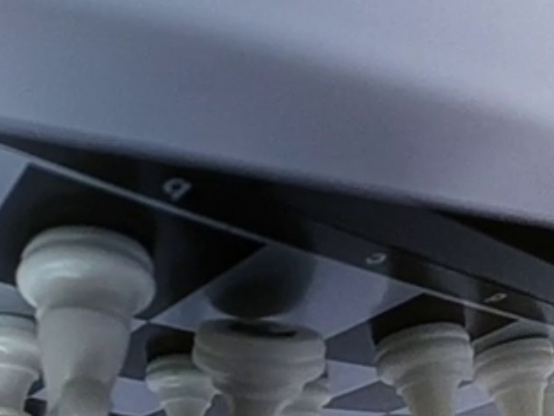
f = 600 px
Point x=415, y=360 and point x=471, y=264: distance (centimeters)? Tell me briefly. The distance of point x=415, y=360 from point x=471, y=264 is about 2.5 centimetres.
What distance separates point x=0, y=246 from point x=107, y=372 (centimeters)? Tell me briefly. The Euclidean distance from point x=0, y=246 to point x=107, y=372 measures 2.3 centimetres.
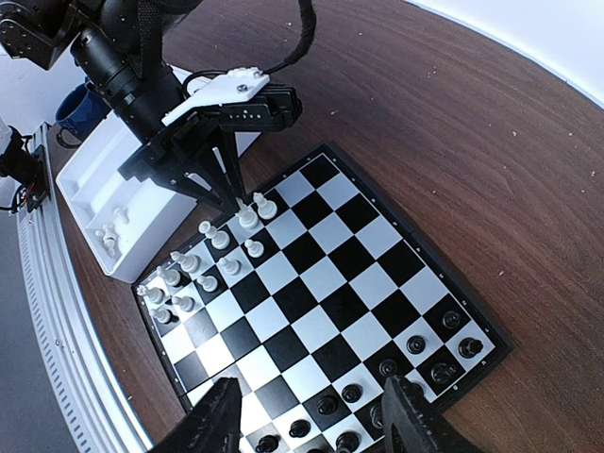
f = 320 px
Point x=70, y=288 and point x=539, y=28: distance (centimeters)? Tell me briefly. The distance of point x=70, y=288 from point x=539, y=28 is about 78.6 centimetres.
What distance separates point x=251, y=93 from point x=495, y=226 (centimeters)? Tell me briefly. The Euclidean distance from point x=251, y=93 to point x=495, y=226 measures 25.4 centimetres.
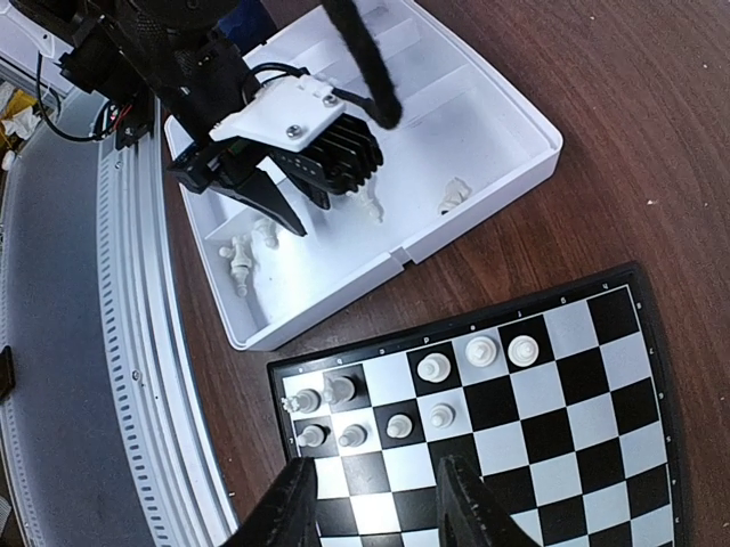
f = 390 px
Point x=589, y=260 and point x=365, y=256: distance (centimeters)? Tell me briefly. The distance of point x=589, y=260 from point x=365, y=256 is about 16.6 centimetres.
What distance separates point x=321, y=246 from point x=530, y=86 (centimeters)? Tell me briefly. The Euclidean distance from point x=321, y=246 to point x=530, y=86 measures 22.4 centimetres.
